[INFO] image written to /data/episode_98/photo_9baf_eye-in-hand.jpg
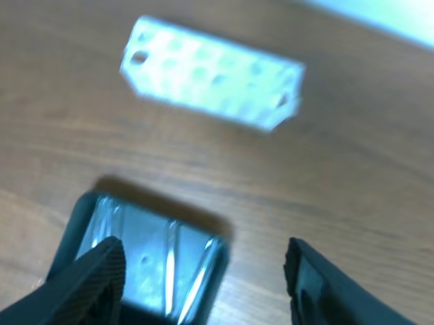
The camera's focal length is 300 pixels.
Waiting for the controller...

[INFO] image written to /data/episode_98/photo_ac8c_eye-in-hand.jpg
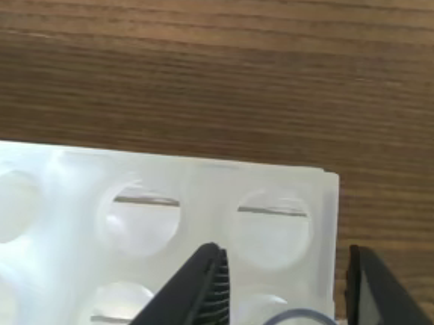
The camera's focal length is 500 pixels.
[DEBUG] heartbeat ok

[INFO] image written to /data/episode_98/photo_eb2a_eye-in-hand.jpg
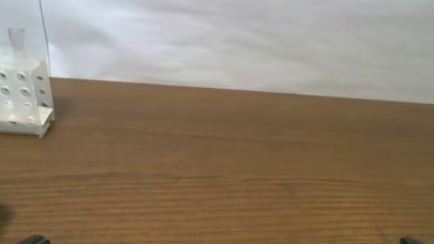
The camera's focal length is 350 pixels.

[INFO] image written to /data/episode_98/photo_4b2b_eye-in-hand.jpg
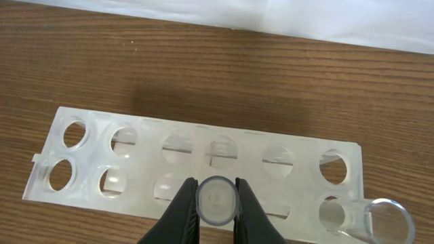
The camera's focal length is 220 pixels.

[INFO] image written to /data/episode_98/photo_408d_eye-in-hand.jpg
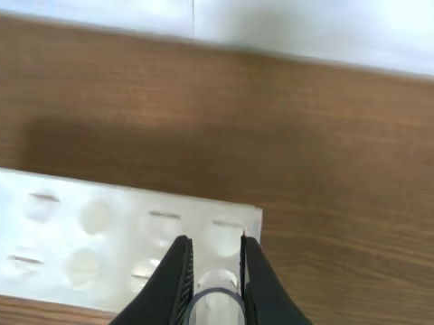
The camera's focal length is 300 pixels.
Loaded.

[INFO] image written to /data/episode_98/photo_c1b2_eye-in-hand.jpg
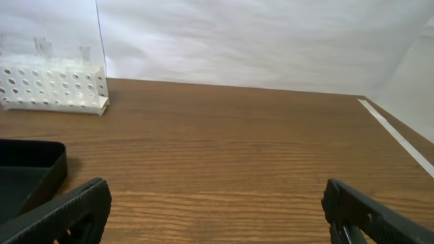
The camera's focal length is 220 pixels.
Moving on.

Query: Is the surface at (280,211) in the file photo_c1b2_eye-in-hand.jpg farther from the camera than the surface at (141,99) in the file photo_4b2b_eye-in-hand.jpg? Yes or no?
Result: yes
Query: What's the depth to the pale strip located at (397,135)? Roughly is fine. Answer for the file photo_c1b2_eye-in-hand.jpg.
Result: 20 inches
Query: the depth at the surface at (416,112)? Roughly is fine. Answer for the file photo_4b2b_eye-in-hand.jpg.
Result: 9 inches
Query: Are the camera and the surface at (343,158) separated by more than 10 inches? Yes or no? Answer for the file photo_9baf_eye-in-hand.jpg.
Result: yes
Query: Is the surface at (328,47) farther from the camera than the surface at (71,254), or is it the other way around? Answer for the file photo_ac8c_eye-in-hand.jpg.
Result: the surface at (328,47)
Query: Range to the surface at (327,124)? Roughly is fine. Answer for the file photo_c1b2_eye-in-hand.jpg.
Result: 20 inches
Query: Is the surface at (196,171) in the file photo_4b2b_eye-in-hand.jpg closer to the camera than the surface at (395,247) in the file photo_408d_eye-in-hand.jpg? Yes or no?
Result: yes
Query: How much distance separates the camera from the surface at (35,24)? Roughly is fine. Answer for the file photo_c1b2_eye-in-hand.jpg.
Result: 20 inches
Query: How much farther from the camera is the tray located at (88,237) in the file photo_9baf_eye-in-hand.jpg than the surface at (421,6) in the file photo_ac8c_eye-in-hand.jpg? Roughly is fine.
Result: 5 inches
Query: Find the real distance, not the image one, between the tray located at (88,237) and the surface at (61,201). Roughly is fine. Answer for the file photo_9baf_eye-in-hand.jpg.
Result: 2 inches
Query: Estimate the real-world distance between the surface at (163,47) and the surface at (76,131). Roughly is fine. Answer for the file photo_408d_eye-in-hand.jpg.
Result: 4 inches
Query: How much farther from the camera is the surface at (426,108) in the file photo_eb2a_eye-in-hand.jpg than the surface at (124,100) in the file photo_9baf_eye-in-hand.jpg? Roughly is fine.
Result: 11 inches
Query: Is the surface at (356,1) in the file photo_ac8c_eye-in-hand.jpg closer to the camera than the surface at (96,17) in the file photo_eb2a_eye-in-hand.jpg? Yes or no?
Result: yes
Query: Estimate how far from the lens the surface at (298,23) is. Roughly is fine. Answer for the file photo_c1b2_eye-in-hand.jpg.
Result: 22 inches
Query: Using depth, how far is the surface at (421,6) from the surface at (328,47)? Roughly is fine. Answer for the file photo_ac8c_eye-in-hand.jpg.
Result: 2 inches
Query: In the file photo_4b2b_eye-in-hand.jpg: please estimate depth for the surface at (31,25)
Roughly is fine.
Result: 11 inches
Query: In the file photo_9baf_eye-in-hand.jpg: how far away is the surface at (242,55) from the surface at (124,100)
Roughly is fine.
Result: 7 inches
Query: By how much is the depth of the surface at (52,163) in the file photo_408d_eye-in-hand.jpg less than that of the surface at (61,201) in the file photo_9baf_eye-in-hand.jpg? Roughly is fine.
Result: 5 inches
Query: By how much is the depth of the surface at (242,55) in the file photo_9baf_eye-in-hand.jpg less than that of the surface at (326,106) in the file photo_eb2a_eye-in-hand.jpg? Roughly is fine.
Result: 13 inches
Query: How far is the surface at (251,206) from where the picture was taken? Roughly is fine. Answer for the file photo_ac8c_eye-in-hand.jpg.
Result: 5 inches
